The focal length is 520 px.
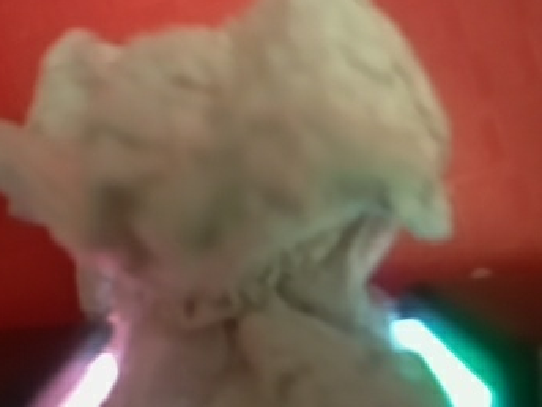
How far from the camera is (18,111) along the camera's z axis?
5.9 cm

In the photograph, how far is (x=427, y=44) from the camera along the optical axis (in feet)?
0.209

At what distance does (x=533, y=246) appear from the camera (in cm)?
6.7

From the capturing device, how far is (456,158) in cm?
6.5

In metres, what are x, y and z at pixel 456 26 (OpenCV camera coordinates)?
(0.023, -0.022, 0.064)

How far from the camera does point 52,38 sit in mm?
58

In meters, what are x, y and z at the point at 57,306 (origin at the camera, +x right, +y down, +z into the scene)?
(-0.025, 0.012, 0.061)

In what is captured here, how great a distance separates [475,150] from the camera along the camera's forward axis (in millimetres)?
65

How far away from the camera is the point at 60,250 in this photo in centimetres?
6.1

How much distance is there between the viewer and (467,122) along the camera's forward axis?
6.5cm

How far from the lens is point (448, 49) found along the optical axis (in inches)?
2.52
